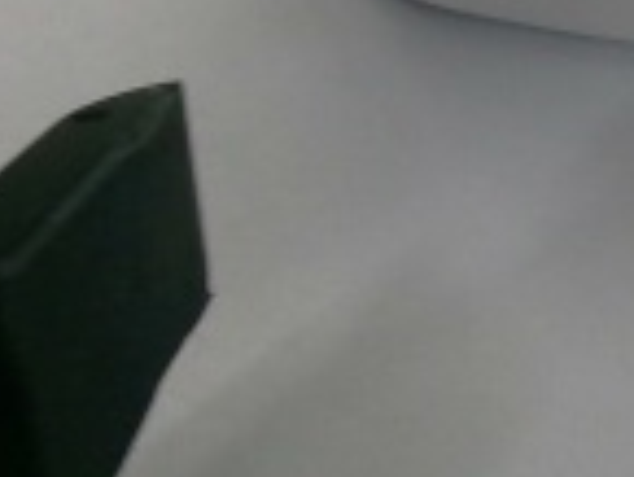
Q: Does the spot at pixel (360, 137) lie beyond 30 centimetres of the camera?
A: no
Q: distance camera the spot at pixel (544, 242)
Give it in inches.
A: It's roughly 5.6 inches from the lens.
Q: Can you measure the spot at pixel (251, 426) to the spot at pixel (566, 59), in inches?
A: 3.1 inches
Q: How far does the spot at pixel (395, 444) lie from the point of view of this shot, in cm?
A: That's 13.1 centimetres.
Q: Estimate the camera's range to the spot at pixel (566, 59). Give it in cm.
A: About 15.8 centimetres from the camera.
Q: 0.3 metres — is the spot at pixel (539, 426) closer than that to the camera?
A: yes
